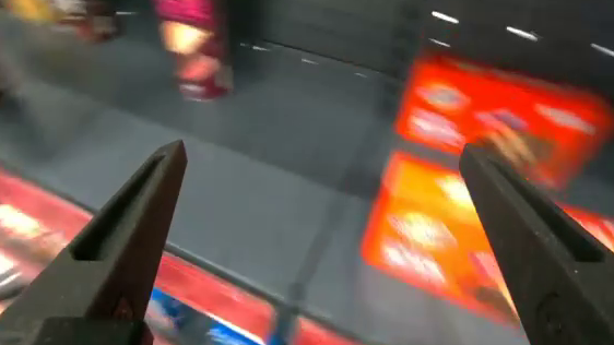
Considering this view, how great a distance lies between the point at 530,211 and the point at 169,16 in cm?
41.2

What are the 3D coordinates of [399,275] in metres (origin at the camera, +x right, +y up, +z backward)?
(0.082, -0.092, -0.320)

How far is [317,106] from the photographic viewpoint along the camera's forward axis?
0.471 metres

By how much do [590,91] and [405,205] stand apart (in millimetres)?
289

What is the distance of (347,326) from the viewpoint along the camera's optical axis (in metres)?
0.288

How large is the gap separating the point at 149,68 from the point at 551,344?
56.0 centimetres

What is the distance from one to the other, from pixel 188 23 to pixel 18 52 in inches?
13.99

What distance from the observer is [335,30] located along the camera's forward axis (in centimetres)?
44.6

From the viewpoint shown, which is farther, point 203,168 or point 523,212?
point 203,168

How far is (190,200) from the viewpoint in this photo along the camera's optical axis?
0.360 m

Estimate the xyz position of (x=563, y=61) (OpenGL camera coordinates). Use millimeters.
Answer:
(273, 119, -380)

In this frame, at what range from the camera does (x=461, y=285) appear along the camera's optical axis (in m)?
0.295

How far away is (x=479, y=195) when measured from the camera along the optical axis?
113 mm

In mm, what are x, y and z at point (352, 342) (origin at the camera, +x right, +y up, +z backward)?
(35, -134, -283)

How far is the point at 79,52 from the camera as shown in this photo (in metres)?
0.547

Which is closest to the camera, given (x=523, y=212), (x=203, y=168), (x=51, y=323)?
(x=51, y=323)

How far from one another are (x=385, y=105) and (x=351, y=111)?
50mm

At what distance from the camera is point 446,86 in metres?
0.401

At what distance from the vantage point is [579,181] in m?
0.405

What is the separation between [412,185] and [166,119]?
323 millimetres

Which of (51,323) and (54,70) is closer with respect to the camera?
(51,323)

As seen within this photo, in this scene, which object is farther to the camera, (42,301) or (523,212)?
(523,212)

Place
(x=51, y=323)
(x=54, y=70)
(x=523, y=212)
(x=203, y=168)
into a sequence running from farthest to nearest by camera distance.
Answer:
(x=54, y=70)
(x=203, y=168)
(x=523, y=212)
(x=51, y=323)
